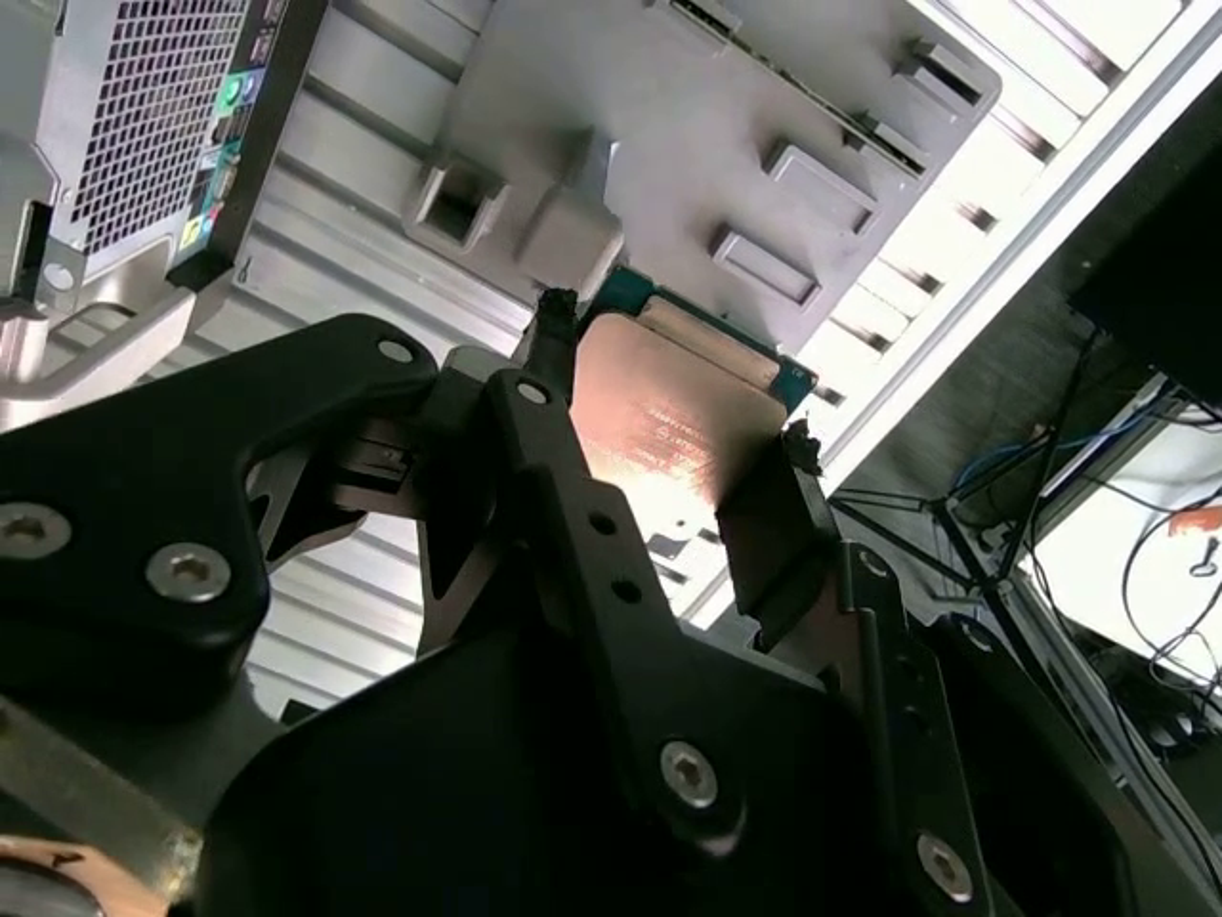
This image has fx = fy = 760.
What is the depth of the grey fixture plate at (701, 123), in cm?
36.5
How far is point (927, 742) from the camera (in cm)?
8.1
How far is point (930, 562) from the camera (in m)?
1.213
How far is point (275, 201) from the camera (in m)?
0.384
